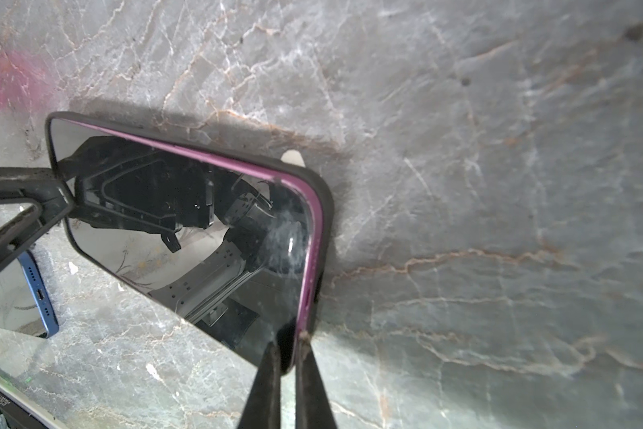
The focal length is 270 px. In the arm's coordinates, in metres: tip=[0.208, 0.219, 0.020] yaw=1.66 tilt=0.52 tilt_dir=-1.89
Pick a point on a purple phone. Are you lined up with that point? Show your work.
Purple phone: at (205, 224)
Spot straight below the gripper: (303, 326)
Gap right in the image ≈ -0.038 m
Gap up in the image ≈ 0.038 m
Image right, in the arm's axes = (cos(yaw), sin(yaw)) = (cos(1.66), sin(1.66)) = (-0.089, 0.996)
Image up, in the arm's axes = (-sin(yaw), cos(yaw)) = (-0.996, -0.089)
Move = gap right × image right + gap up × image up = -0.038 × (-0.089, 0.996) + 0.038 × (-0.996, -0.089) = (-0.034, -0.041) m
New position = tip + move = (0.208, 0.219) + (-0.034, -0.041) = (0.174, 0.178) m
Length of the move = √((-0.034)² + (-0.041)²) = 0.053 m
Lined up (within 0.02 m)? 0.053 ≥ 0.02, so no
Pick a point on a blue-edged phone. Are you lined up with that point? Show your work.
Blue-edged phone: at (12, 305)
Spot straight below the gripper: (303, 326)
Gap right in the image ≈ -0.261 m
Gap up in the image ≈ -0.065 m (as if seen from straight overhead; perspective puts the point's pixel above the landing spot)
Image right, in the arm's axes = (cos(yaw), sin(yaw)) = (cos(1.66), sin(1.66)) = (-0.089, 0.996)
Image up, in the arm's axes = (-sin(yaw), cos(yaw)) = (-0.996, -0.089)
Move = gap right × image right + gap up × image up = -0.261 × (-0.089, 0.996) + (-0.065) × (-0.996, -0.089) = (0.088, -0.254) m
New position = tip + move = (0.208, 0.219) + (0.088, -0.254) = (0.296, -0.035) m
Length of the move = √(0.088² + (-0.254)²) = 0.269 m
Lined up (within 0.02 m)? 0.269 ≥ 0.02, so no
